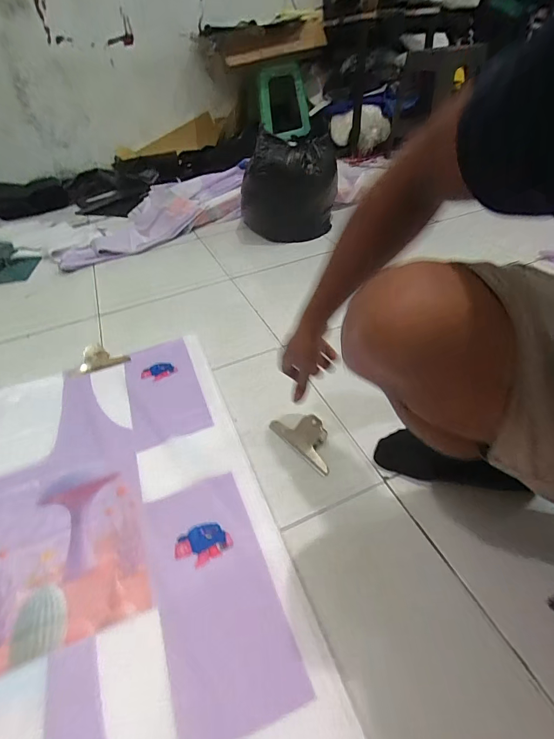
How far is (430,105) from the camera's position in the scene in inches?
85.16

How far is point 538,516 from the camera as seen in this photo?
513 millimetres

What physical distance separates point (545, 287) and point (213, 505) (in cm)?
50.5

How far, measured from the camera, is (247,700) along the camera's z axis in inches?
15.61

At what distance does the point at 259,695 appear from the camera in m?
0.400

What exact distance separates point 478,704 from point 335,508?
25.6 centimetres

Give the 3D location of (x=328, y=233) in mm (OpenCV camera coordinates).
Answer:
(188, -501, 1373)

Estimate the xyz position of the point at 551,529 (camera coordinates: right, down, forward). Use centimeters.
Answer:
(36.6, 21.3, 49.7)

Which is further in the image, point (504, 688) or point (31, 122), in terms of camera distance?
point (31, 122)

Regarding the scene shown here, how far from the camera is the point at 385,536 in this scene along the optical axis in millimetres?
521

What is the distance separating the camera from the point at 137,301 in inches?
43.17

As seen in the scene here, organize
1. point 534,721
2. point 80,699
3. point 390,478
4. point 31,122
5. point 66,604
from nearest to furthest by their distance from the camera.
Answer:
point 534,721 → point 80,699 → point 66,604 → point 390,478 → point 31,122

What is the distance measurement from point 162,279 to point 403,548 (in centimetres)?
95.4

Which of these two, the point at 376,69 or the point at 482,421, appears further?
the point at 376,69

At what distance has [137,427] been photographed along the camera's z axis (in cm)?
71.8

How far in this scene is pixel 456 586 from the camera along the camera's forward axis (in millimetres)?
470

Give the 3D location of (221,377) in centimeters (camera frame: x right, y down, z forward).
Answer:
(-12.1, 1.7, 80.4)

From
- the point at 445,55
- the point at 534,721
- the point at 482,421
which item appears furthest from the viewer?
the point at 445,55

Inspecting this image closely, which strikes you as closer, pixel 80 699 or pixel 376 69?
pixel 80 699

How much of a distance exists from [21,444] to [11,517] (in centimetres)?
17.2

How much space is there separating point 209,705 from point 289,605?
0.128 metres

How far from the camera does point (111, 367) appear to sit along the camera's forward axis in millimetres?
846

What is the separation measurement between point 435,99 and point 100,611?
8.969 ft
